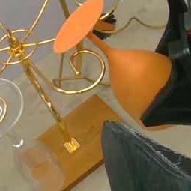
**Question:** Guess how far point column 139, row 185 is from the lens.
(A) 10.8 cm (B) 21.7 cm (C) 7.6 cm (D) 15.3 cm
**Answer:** A

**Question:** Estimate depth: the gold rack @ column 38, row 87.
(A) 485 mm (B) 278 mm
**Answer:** A

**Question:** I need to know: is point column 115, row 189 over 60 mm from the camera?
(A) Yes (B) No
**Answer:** A

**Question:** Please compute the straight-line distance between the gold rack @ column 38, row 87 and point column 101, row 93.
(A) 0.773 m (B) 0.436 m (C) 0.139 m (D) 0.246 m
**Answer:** D

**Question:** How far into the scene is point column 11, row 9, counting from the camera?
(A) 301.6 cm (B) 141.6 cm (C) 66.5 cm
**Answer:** C

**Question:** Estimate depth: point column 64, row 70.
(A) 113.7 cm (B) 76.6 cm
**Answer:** B

